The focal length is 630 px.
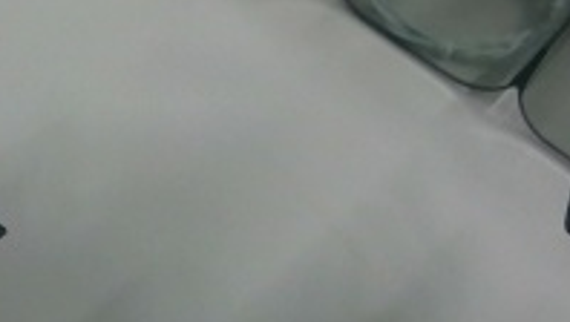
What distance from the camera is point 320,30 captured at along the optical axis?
179 millimetres

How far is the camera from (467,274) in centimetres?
14.6

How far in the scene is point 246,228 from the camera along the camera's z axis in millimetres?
140

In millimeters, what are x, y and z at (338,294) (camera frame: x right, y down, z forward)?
(11, 28, 137)

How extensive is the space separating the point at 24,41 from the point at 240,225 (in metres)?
0.075

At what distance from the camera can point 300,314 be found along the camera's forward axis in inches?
5.22

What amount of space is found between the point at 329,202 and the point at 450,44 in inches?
2.27

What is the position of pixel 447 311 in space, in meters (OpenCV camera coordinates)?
(0.034, 0.031, 0.140)

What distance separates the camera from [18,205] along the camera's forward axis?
131mm

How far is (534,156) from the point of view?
16.9 cm

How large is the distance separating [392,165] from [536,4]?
0.050 metres

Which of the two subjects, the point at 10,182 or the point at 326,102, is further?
the point at 326,102

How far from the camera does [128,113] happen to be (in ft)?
0.492

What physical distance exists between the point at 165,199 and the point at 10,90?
4.8 cm

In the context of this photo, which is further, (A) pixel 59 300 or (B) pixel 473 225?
(B) pixel 473 225

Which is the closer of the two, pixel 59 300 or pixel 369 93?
pixel 59 300

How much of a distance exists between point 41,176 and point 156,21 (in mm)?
57

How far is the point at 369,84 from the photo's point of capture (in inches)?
6.76

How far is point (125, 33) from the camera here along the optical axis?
164 mm

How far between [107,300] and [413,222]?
2.78 inches

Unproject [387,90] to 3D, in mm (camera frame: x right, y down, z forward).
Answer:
(27, -19, 171)
